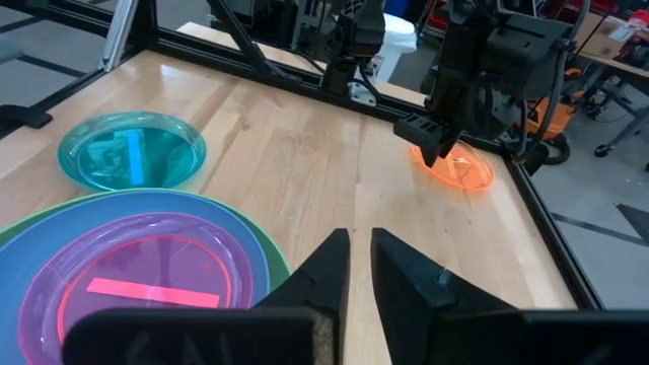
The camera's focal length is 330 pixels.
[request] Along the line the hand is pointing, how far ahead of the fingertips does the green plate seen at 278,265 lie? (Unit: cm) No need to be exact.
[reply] 15 centimeters
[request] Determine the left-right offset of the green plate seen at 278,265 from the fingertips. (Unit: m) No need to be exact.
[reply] 0.05 meters to the left
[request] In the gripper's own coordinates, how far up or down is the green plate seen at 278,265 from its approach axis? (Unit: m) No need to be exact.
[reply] 0.11 meters down
